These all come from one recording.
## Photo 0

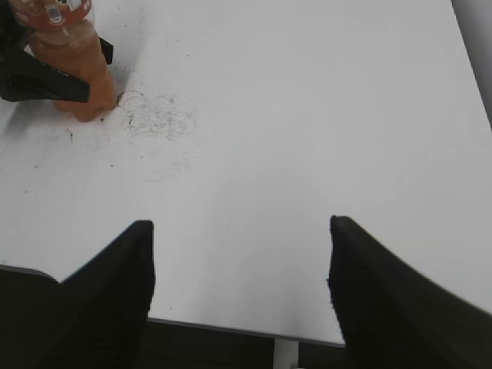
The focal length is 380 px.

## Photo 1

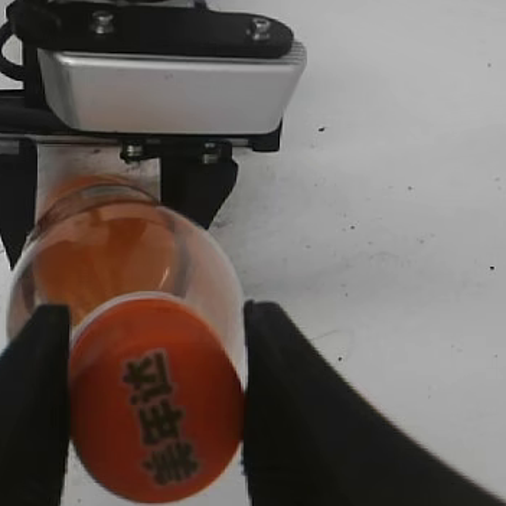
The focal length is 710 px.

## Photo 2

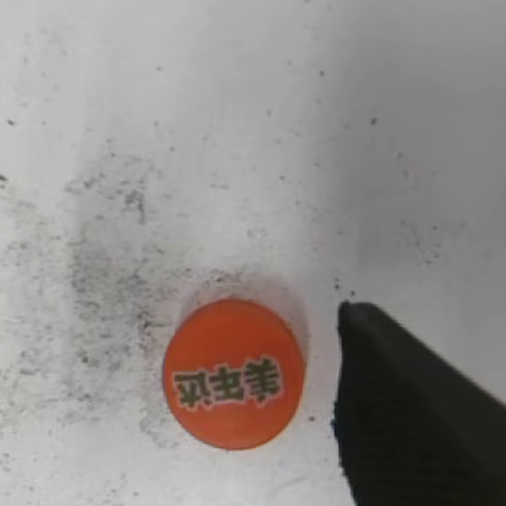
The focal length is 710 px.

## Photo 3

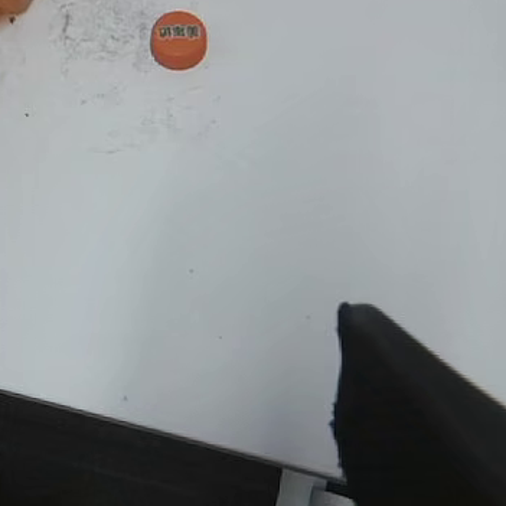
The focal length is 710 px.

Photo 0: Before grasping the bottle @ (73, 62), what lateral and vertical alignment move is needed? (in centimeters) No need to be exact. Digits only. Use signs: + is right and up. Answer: -14, 2
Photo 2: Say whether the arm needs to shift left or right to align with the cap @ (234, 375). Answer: right
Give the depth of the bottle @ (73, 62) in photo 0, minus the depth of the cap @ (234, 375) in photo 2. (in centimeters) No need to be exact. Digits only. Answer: 18
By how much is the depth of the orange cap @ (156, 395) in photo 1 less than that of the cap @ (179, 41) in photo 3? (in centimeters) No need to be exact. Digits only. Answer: 25
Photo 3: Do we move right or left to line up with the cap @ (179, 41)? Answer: right
